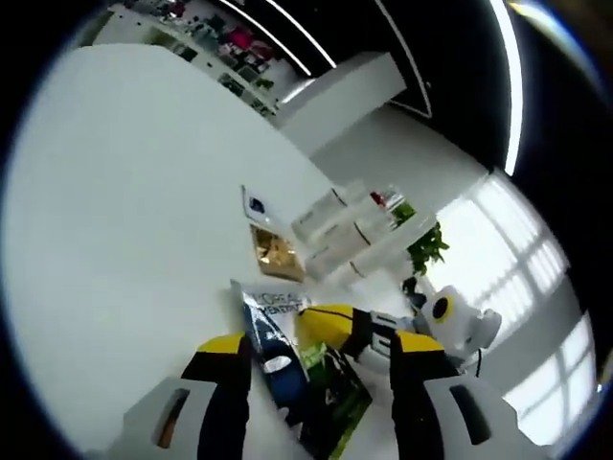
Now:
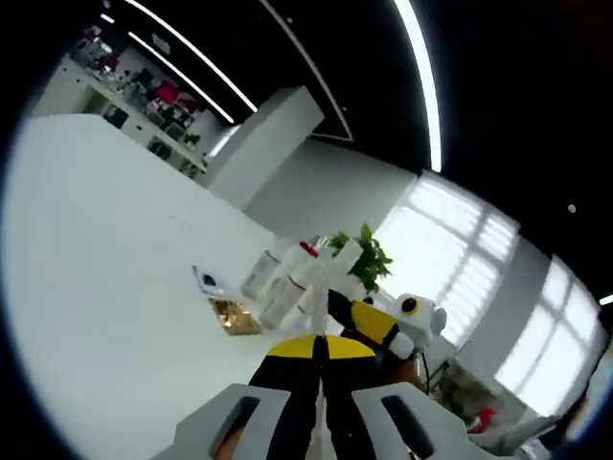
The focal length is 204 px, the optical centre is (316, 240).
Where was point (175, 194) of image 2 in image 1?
[243, 127]
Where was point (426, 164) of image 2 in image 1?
[500, 162]
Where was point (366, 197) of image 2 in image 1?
[434, 177]
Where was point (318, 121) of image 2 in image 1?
[399, 89]
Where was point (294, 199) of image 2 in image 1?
[362, 161]
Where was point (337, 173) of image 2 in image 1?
[410, 146]
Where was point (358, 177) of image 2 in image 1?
[430, 155]
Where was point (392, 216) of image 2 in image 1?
[455, 204]
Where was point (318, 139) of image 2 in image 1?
[396, 107]
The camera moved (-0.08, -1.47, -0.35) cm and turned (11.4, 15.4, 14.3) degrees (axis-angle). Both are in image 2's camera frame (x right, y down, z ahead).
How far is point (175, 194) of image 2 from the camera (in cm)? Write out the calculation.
Match in image 1: (243, 127)
Lens distortion: too large to triangulate
Depth by eye: about 34.1 cm
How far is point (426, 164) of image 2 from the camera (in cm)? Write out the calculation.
Match in image 1: (500, 162)
Lens distortion: too large to triangulate
Depth by eye: about 237.4 cm
